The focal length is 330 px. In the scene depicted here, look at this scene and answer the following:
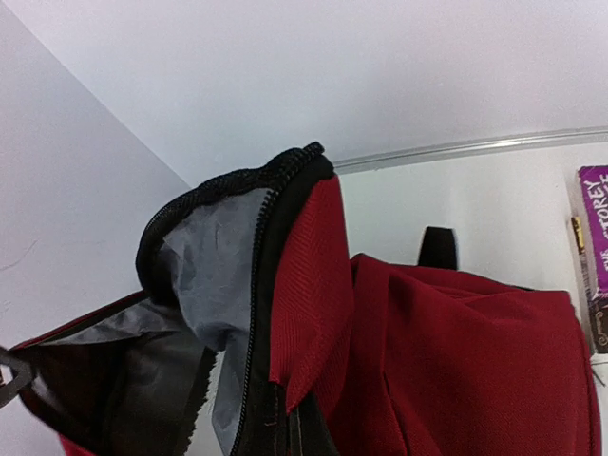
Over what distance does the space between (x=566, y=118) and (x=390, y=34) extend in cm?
27.2

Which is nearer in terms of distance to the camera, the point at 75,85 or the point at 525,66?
the point at 525,66

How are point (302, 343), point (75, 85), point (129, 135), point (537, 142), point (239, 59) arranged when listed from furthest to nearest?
1. point (129, 135)
2. point (75, 85)
3. point (239, 59)
4. point (537, 142)
5. point (302, 343)

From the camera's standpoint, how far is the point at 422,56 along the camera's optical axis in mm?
351

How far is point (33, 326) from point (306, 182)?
64.4cm

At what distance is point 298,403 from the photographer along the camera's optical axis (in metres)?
0.077

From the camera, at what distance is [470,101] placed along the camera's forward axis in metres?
0.377

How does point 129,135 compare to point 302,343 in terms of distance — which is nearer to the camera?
point 302,343

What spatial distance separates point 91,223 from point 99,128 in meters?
0.207

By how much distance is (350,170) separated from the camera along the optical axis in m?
0.521

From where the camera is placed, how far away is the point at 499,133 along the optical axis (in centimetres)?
39.9

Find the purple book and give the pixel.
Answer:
(592,242)

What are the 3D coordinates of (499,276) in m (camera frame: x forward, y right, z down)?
(0.294, 0.210, 0.050)

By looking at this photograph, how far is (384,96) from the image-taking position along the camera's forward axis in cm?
42.4

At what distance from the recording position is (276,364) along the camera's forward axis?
0.083 metres

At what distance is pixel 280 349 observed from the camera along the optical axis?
3.28 inches

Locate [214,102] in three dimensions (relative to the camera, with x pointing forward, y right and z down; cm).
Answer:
(52.6, -14.3, -21.9)

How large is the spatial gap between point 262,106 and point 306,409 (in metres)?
0.501
